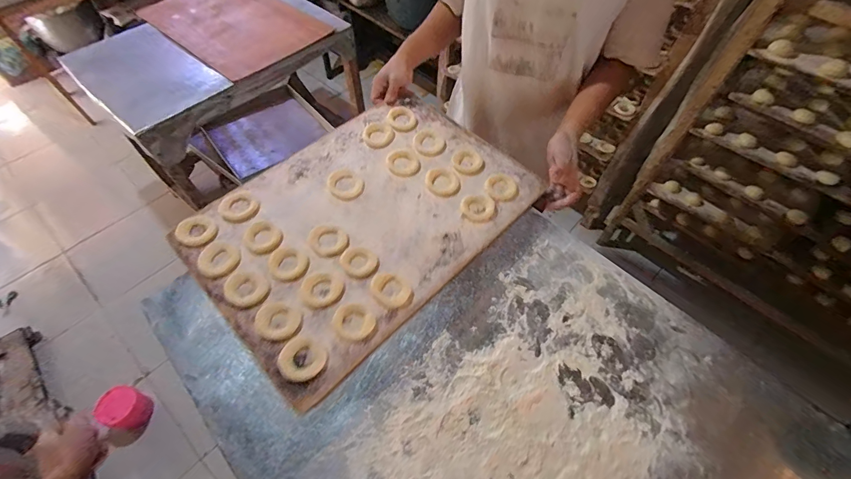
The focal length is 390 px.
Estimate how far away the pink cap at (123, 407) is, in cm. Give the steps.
Edges: (93, 407), (154, 407)
Physical size ≈ 20.8 cm
Size in the image = 154 - 93 = 61 px
Distance = focal length · physical size / size in the image = 390 · 20.8 / 61 = 133.0 cm
